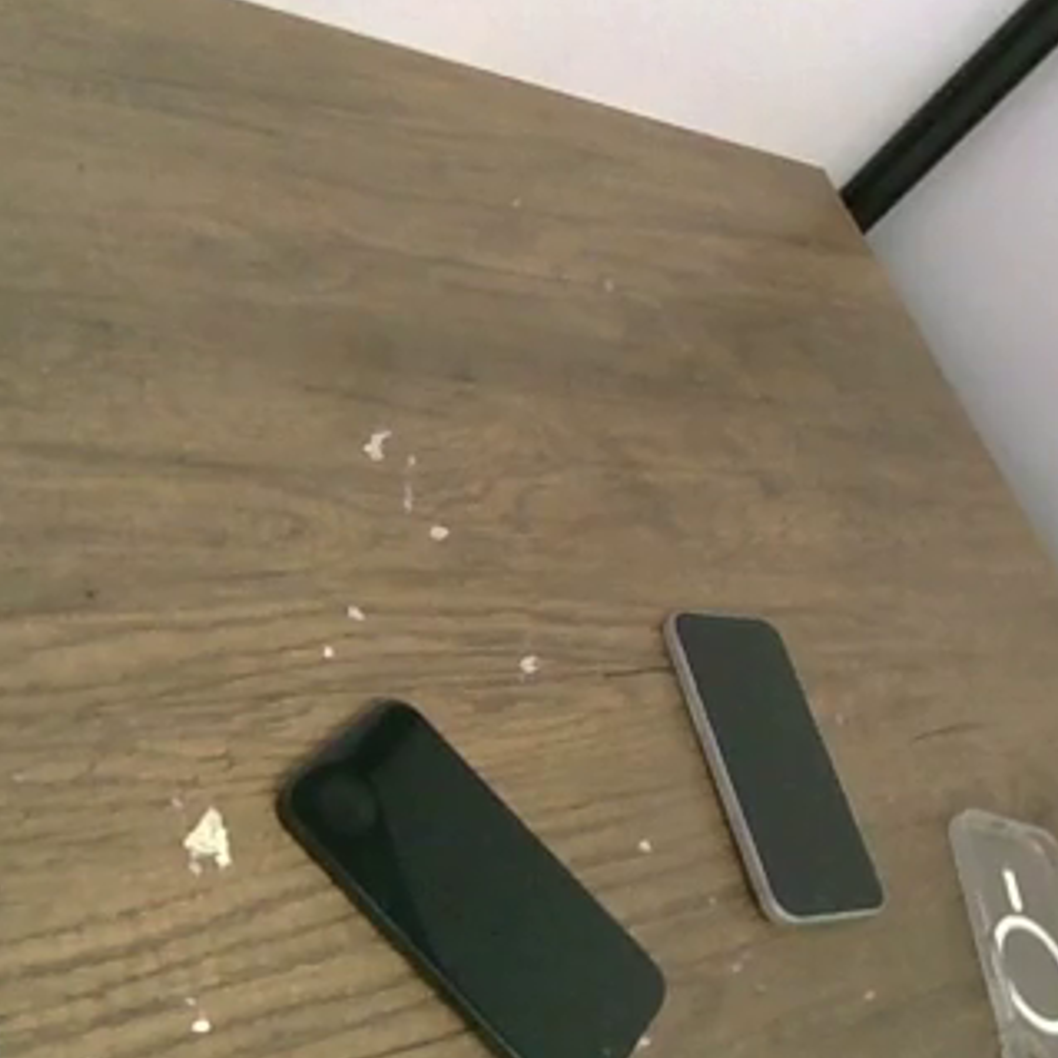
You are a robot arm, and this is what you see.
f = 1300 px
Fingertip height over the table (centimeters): 29.2
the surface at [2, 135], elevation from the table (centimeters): 0.0
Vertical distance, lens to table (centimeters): 37.1
